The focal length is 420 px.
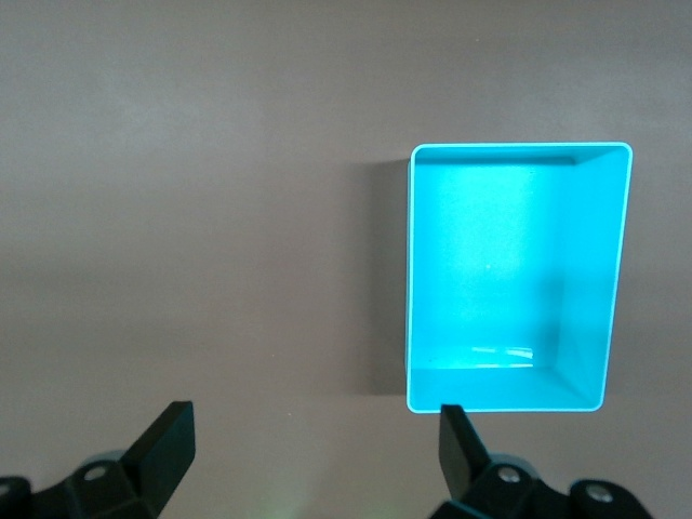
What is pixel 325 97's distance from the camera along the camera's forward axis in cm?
53.6

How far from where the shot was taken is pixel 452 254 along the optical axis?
57.3cm

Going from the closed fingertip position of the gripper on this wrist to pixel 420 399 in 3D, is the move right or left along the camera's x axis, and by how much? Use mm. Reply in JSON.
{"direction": "right", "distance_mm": 102}

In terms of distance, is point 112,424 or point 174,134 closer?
point 174,134

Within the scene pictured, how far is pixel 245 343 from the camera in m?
0.605

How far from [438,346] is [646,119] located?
0.403 m

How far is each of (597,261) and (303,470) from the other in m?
0.513

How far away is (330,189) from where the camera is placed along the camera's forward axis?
1.835 ft

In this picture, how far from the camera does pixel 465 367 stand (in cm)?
60.4

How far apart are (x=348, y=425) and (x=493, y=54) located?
0.550 meters

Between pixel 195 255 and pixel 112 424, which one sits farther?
pixel 112 424

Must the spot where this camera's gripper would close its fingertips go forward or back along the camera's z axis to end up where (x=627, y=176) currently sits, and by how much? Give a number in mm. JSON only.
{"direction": "forward", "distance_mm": 275}

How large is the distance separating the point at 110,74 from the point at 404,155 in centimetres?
39.4

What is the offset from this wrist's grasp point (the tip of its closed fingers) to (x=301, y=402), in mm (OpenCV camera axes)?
(-60, 151, 458)

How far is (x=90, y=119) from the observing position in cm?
54.6

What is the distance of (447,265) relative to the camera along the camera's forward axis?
22.69 inches

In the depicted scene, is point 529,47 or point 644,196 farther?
point 644,196

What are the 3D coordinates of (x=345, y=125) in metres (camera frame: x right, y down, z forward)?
(-0.004, -0.176, 0.543)

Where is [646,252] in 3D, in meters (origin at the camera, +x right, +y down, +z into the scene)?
(0.408, -0.012, 0.568)

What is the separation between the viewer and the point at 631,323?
58.9 cm

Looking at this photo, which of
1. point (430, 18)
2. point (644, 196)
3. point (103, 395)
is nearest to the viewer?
point (430, 18)

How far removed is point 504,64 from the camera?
1.722 ft

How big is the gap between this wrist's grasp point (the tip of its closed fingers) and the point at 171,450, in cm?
5.6

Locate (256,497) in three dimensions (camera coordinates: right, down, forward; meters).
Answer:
(-0.145, 0.375, 0.657)

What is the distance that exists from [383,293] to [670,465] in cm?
51.8

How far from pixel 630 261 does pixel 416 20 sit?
0.430 metres

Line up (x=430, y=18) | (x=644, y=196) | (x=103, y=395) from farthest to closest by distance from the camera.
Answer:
(x=103, y=395) > (x=644, y=196) > (x=430, y=18)
